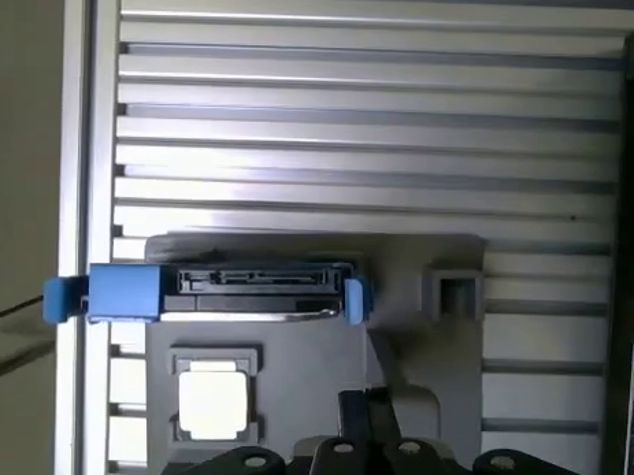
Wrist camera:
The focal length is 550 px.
Depth reading at the point at (171,270) (inches)? -> 7.9
Which one is less deep in the scene, the point at (290,297) or the point at (496,285)? -> point at (290,297)
The point at (115,463) is it farther from camera than the point at (117,264)? Reply YES or NO. -> YES.
From this vantage point, how far off is the disk near (249,286) (inches)? -> 7.8
How far is the point at (81,212) from where the picture was taken (inches)? -> 14.0
Camera-to-point at (151,70) range (inches)? -> 14.0
